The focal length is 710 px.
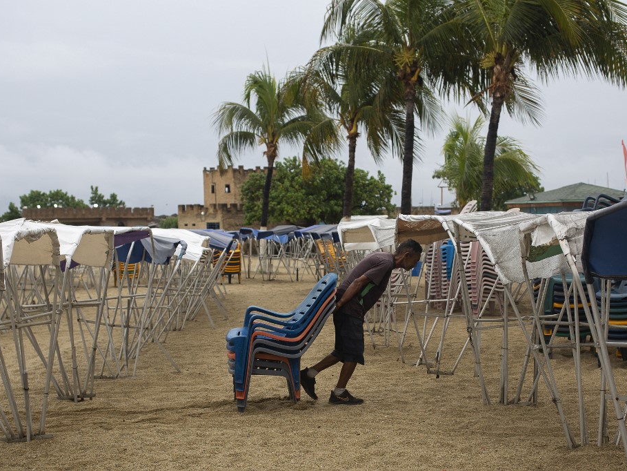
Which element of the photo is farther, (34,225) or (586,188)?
(586,188)

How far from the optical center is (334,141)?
67.5 ft

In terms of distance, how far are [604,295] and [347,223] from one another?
4.07 m

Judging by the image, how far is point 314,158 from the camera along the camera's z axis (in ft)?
66.9

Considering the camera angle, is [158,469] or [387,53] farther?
[387,53]

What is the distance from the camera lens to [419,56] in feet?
46.8

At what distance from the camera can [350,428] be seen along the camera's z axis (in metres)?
4.83

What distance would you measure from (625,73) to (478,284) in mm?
6268

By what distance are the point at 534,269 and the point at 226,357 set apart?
4416 millimetres

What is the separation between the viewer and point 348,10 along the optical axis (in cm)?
1432

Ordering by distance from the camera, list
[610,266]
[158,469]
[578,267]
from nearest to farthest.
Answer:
[610,266], [158,469], [578,267]

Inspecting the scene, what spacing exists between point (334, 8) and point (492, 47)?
12.1 ft

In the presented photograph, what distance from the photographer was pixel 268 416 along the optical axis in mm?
5180

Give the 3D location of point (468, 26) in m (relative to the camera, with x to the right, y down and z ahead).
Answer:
(2.92, -3.94, 13.47)

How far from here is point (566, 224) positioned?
344 centimetres

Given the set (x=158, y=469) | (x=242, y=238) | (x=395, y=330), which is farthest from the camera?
(x=242, y=238)

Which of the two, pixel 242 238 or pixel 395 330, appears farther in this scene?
pixel 242 238

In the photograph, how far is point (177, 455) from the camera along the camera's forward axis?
14.0 feet

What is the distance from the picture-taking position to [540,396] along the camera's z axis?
5563 millimetres

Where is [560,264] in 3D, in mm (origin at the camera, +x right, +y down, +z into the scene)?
(1450, 172, 4192)

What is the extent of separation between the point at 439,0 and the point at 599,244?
11927 mm

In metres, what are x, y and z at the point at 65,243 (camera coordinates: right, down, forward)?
(-1.63, 0.05, 4.70)

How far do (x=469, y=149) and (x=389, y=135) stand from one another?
23.2 ft
